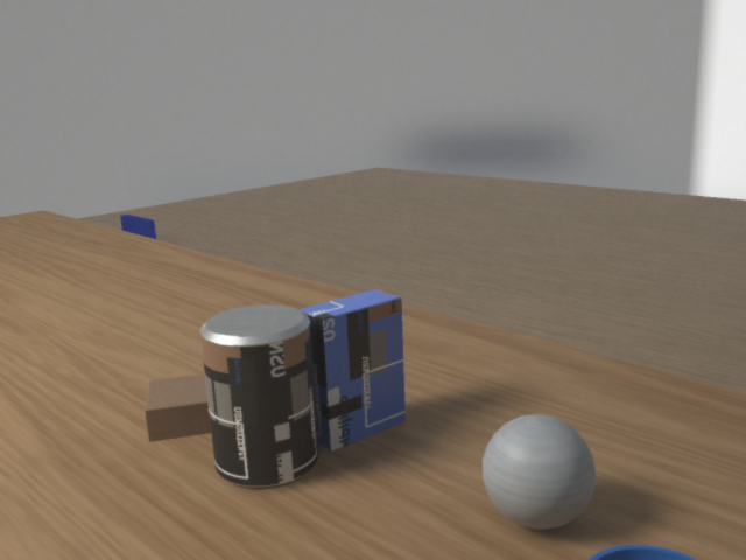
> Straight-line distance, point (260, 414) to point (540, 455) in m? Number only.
0.180
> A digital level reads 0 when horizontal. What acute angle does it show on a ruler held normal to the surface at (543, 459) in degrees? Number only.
41
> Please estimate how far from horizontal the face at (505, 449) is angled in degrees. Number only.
49
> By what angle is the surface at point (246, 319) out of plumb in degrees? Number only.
90
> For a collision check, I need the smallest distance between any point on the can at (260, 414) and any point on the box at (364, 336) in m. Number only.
0.007
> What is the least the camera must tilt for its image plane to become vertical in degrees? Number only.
16
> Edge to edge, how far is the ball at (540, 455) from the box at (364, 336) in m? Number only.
0.121
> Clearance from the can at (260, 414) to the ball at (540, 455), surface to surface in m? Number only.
0.123
